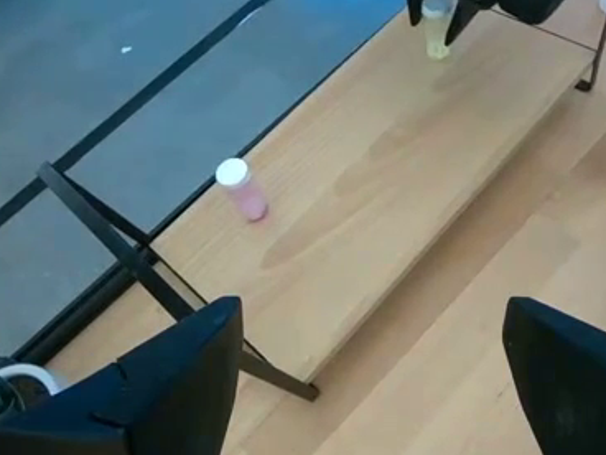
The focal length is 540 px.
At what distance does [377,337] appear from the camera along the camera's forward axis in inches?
17.63

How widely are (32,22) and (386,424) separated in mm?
2676

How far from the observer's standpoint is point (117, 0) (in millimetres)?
2392

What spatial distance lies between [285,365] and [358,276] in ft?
0.30

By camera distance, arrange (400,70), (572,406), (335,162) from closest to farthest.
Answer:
(572,406)
(335,162)
(400,70)

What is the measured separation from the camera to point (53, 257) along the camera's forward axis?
1728mm

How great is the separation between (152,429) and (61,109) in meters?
2.29

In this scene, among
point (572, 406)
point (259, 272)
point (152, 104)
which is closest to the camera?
point (572, 406)

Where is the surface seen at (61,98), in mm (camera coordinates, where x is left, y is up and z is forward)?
(954, 512, 2146)

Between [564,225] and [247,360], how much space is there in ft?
1.01

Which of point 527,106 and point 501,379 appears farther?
point 527,106

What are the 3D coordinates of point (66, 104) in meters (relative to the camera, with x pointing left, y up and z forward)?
(0.923, 0.480, 2.119)

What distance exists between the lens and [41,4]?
8.333ft

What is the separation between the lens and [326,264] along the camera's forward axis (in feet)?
1.46

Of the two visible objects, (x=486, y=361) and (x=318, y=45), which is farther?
(x=318, y=45)

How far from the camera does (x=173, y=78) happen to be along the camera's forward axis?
2.04 meters

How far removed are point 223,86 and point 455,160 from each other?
1.61 meters

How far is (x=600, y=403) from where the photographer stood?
0.07 metres

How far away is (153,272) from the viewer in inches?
12.31

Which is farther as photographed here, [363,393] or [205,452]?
[363,393]

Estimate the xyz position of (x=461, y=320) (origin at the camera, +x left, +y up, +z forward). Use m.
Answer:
(-0.132, -0.077, 0.437)

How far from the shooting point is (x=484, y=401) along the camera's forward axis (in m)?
0.40

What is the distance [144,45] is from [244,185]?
197.7 cm
